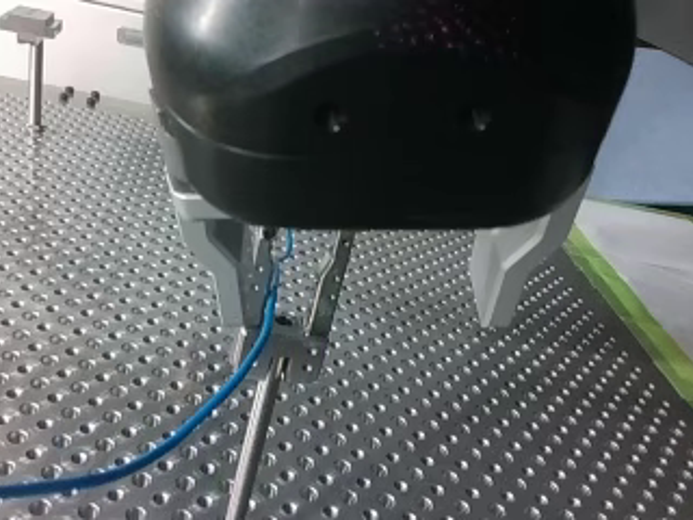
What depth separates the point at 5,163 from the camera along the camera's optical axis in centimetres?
56.2

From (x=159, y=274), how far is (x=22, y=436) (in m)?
0.176

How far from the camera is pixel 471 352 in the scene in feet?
1.552

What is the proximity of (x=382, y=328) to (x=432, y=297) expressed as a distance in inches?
3.02

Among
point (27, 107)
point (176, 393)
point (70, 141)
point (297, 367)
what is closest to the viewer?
point (297, 367)

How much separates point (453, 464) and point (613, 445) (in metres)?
0.122

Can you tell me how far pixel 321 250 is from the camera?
0.563 meters

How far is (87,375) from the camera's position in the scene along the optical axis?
352mm

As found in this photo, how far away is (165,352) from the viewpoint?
1.284ft

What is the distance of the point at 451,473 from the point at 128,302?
0.227 metres

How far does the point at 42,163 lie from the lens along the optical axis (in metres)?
0.580

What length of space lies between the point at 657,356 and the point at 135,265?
1.357 feet

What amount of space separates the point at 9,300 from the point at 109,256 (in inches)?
3.38

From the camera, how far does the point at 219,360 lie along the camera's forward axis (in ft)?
1.287

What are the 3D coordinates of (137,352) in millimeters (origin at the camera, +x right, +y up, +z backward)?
(-123, -54, -380)

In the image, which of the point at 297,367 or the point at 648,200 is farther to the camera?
the point at 648,200

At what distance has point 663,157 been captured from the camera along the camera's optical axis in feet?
3.473

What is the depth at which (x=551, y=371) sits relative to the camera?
0.479 m

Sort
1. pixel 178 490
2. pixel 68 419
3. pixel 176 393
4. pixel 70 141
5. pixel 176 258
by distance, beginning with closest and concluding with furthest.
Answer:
pixel 178 490 → pixel 68 419 → pixel 176 393 → pixel 176 258 → pixel 70 141

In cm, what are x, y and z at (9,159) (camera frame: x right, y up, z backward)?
(-29.6, 8.8, -57.0)

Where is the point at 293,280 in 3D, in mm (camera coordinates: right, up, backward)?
(-41, -16, -506)

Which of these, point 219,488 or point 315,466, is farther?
point 315,466

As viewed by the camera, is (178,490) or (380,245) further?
(380,245)
